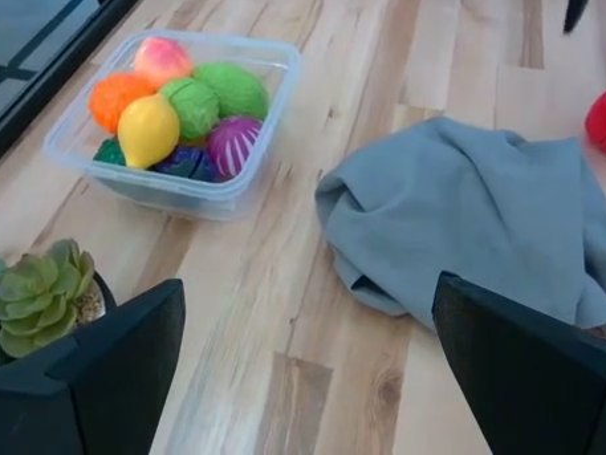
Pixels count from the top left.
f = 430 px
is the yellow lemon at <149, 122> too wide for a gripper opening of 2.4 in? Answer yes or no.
No.
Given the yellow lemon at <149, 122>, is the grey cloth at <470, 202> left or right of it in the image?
Right.
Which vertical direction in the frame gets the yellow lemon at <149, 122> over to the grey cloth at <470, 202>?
Down.
